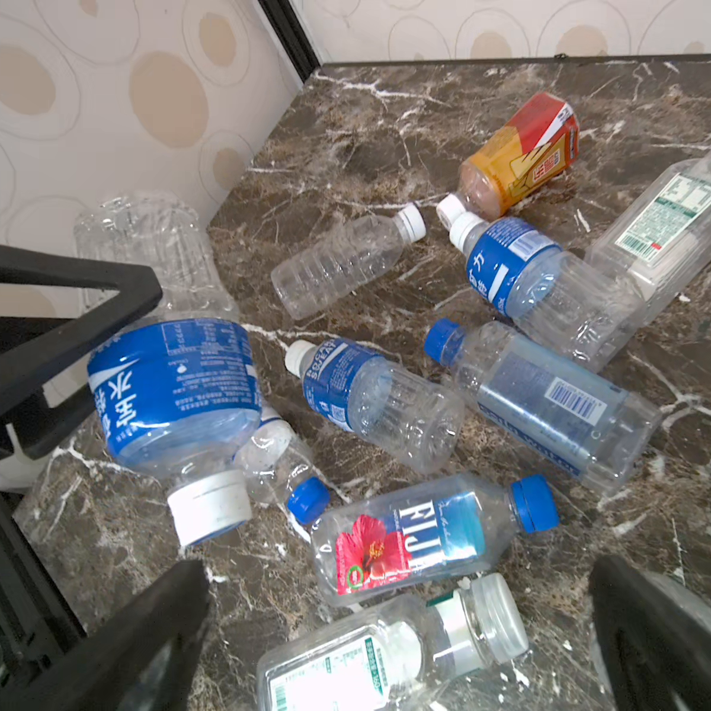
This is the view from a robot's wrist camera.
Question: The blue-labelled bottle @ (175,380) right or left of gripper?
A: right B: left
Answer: B: left

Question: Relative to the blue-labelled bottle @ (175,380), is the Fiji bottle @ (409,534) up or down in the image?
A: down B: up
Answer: A: down

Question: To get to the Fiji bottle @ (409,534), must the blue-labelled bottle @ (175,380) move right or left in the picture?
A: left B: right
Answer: B: right

